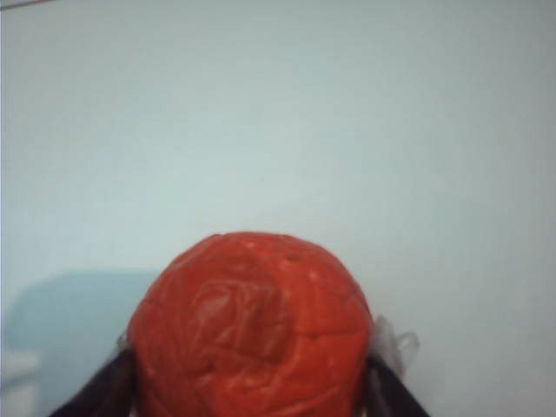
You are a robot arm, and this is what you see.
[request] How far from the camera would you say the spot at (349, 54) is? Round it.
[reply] 25 cm
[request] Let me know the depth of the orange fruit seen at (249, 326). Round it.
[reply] 8 cm
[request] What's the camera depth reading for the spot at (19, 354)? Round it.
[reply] 13 cm
